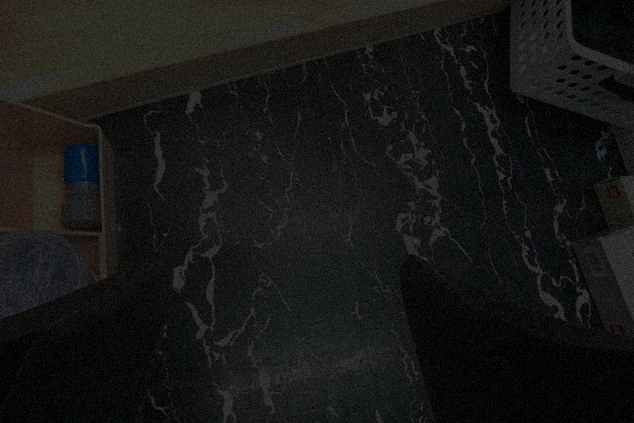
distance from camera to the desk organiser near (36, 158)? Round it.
31 cm
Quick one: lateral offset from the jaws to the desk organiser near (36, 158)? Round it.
Left 20 cm
